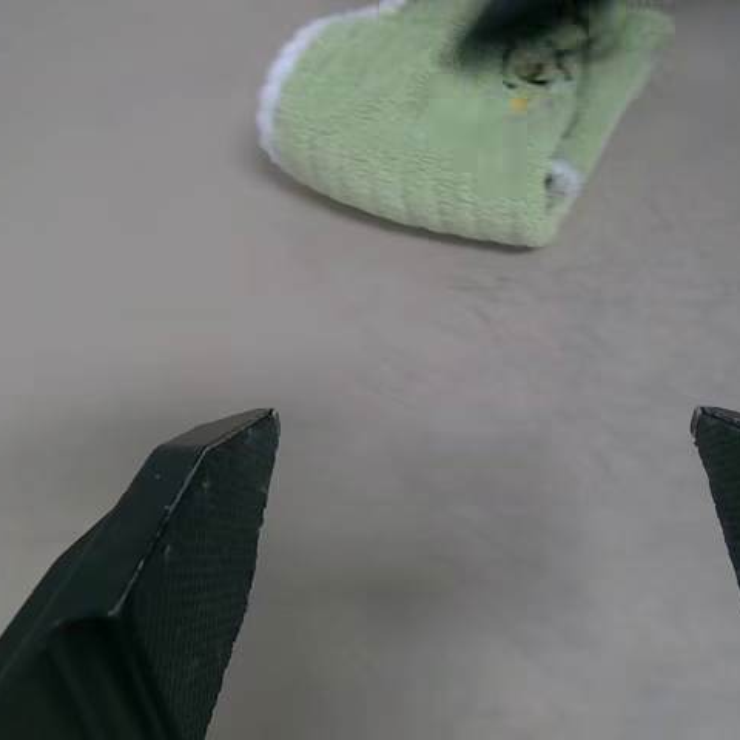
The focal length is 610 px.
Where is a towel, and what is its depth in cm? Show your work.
Pixel: (481, 150)
Edge pixels: (258, 111), (614, 128)
Apparent span = √((614 - 258)² + (128 - 111)²) = 356 px
Real span ≈ 13.1 cm
Distance = focal length · real span / apparent span = 610 · 13.1 / 356 = 22.4 cm
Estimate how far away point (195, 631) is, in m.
0.069
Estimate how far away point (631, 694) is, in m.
0.130
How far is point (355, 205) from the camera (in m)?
0.216
